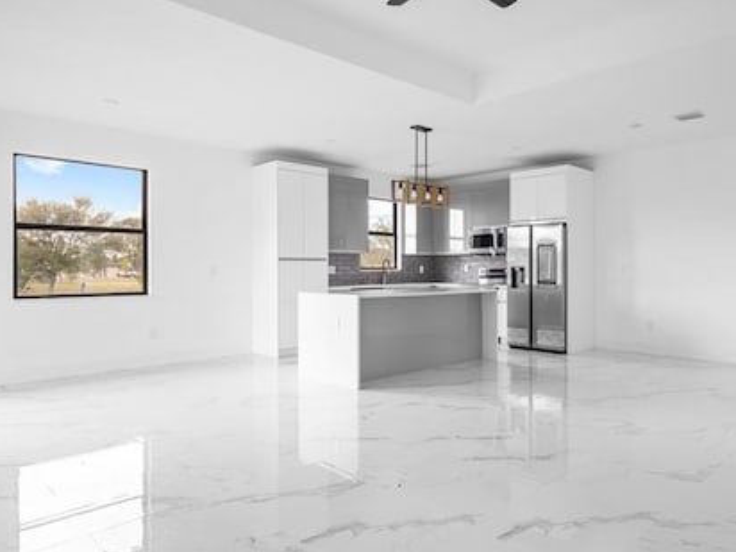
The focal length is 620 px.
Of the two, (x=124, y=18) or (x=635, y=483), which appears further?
(x=124, y=18)

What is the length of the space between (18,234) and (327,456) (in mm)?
4258

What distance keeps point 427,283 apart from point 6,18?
22.4 ft

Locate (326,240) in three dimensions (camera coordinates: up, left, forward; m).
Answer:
(0.44, 0.50, 7.81)

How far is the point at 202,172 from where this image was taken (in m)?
7.34

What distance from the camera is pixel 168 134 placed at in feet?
22.5

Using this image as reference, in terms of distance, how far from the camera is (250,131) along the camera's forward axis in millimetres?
6631

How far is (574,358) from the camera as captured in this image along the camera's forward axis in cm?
694

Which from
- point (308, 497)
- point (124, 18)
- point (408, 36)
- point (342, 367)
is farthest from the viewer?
point (342, 367)

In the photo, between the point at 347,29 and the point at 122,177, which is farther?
the point at 122,177

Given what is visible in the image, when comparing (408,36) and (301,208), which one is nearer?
(408,36)

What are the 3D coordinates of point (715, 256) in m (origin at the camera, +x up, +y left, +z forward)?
(0.22, -3.86, 6.49)

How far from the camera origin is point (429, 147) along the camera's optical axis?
282 inches

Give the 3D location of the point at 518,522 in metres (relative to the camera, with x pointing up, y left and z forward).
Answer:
(-0.99, -0.61, 2.41)

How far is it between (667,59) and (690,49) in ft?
0.75

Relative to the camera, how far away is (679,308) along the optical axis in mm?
6823

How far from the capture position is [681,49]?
382cm

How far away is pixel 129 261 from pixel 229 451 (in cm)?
386

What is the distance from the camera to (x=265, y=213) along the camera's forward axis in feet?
24.7

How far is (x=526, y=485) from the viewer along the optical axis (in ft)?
9.28

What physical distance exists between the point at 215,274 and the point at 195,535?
519cm

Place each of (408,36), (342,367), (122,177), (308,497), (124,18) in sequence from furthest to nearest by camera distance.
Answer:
(122,177) → (342,367) → (408,36) → (124,18) → (308,497)

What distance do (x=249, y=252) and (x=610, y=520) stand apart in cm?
596
